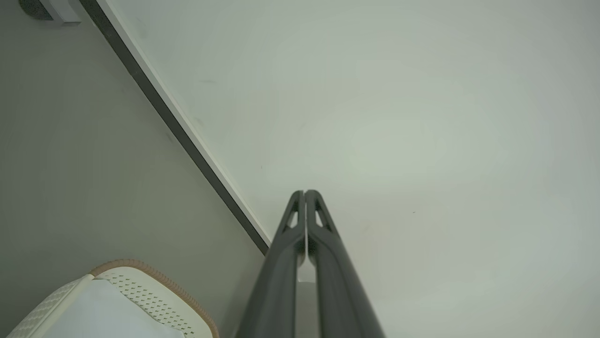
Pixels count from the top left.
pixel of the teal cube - Not in this picture.
distance from camera to the basket near (150, 300) - 40.9 cm.
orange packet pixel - Can't see any orange packet.
estimated 3D distance, the spot at (550, 36) to the spot at (125, 154) - 100.5 cm.
